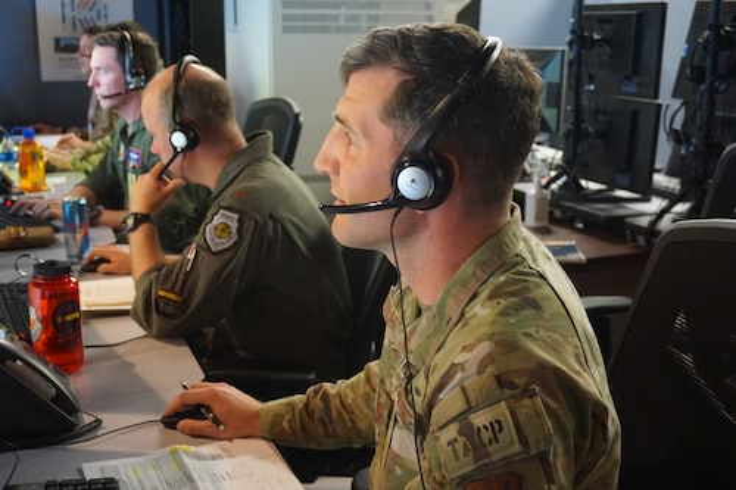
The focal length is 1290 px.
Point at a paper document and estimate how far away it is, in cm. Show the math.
Pixel: (106, 293)
Opposite edges: (80, 297), (134, 290)
Size in the image = sqrt((134 - 80)^2 + (297 - 290)^2) = 54 px
True size ≈ 10.1 cm
Distance from the camera = focal length * true size / size in the image = 1290 * 10.1 / 54 = 241.3 cm
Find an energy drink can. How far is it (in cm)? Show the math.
Pixel: (75, 228)
Opposite edges: (72, 196), (77, 261)
Size in the image = sqrt((77 - 72)^2 + (261 - 196)^2) = 65 px
True size ≈ 13.0 cm
Distance from the camera = focal length * true size / size in the image = 1290 * 13.0 / 65 = 258.0 cm
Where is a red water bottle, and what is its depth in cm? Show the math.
Pixel: (56, 314)
Opposite edges: (47, 261), (65, 371)
Size in the image = sqrt((65 - 47)^2 + (371 - 261)^2) = 111 px
True size ≈ 17.3 cm
Distance from the camera = focal length * true size / size in the image = 1290 * 17.3 / 111 = 201.1 cm
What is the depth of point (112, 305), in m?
2.322
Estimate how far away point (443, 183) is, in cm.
162.7
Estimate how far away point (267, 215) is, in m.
2.260
